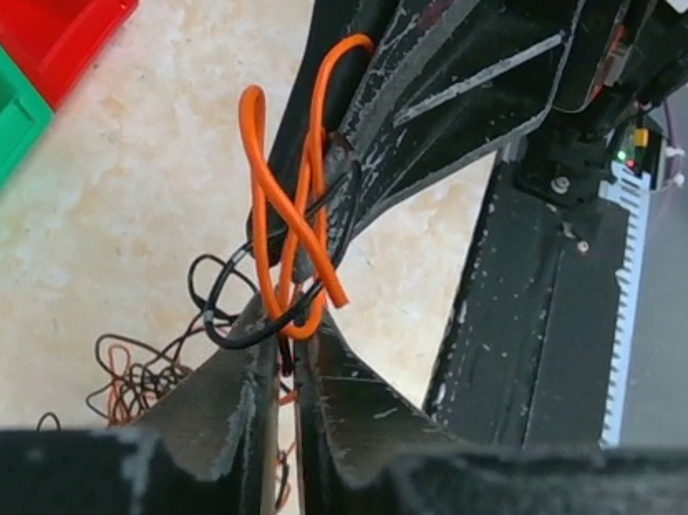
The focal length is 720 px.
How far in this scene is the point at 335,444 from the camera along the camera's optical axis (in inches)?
3.08

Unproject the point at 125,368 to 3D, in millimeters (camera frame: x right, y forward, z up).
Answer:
(-131, 423, -66)

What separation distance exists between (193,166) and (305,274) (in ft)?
1.212

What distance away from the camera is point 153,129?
0.496 meters

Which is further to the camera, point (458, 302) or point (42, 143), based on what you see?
point (458, 302)

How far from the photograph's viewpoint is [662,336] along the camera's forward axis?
1.825 ft

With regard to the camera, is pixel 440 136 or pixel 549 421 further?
pixel 549 421

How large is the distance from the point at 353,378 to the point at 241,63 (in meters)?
0.480

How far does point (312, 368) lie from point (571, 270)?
0.478m

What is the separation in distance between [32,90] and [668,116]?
53.7 centimetres

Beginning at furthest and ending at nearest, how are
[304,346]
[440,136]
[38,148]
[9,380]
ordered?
[38,148] → [9,380] → [440,136] → [304,346]

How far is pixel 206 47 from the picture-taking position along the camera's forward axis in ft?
1.778

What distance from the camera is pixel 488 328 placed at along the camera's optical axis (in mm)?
513

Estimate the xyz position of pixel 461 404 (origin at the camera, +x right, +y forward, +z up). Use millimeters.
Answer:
(76, 484, -96)

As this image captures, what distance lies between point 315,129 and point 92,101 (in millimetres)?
404

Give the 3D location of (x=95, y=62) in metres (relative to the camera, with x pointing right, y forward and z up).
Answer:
(-0.183, 0.504, 0.143)

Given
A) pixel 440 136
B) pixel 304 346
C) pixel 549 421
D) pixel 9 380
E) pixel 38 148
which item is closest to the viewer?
pixel 304 346

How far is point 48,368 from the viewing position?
409mm

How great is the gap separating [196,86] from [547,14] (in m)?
0.405

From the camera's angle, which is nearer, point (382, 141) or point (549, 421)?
point (382, 141)

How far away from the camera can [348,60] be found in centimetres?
13.5

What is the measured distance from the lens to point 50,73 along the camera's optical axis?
17.24 inches

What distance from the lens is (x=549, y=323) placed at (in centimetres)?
52.7
